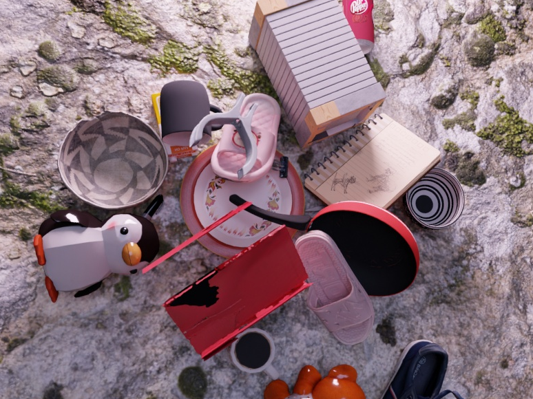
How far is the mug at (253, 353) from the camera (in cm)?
110.0
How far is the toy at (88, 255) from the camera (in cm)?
105.9
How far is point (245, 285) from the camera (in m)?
0.938
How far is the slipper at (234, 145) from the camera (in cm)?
115.1
